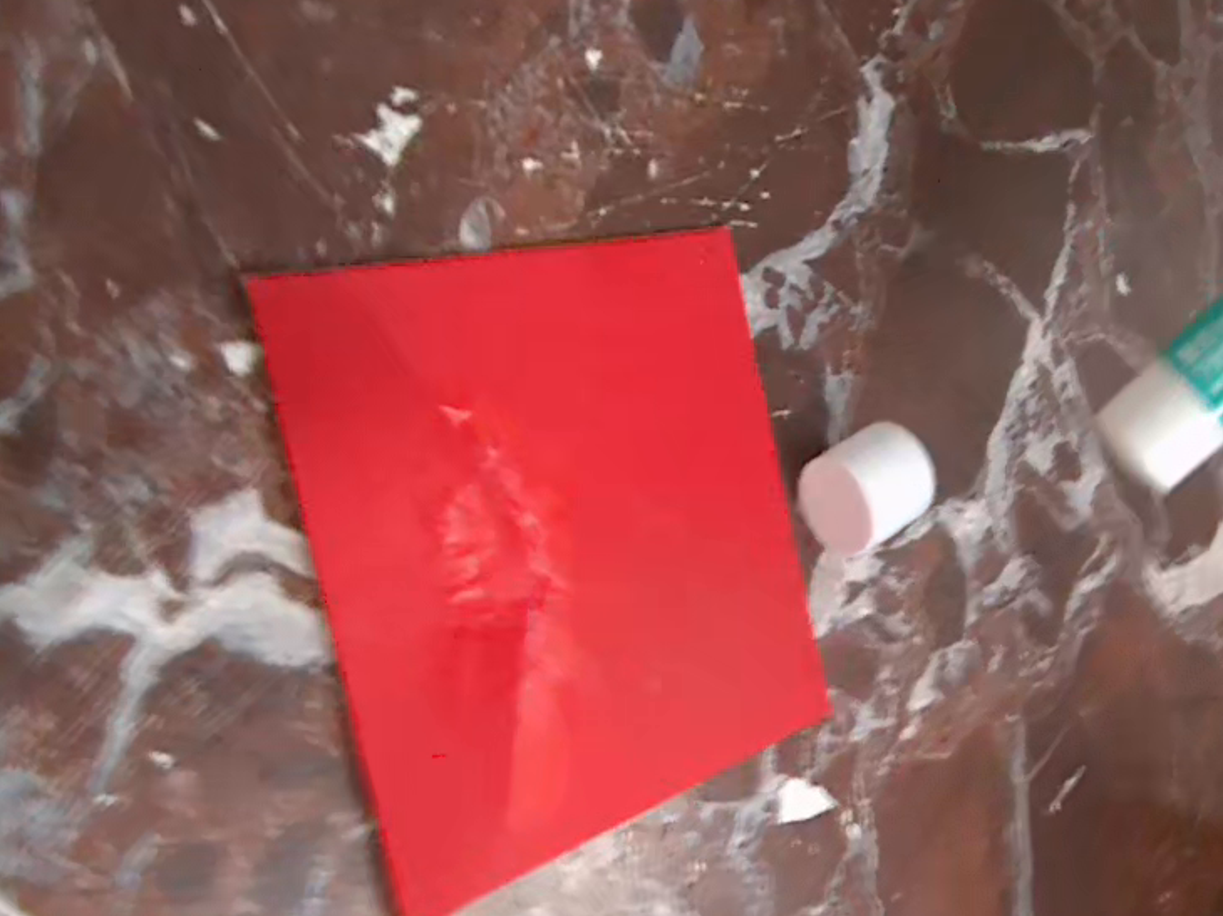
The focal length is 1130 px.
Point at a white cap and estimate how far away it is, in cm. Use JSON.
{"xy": [868, 481], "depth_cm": 25.4}
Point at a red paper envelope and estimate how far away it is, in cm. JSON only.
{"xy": [523, 404], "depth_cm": 22.3}
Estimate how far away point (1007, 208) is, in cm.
33.4
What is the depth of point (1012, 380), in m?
0.327
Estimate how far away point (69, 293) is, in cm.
17.8
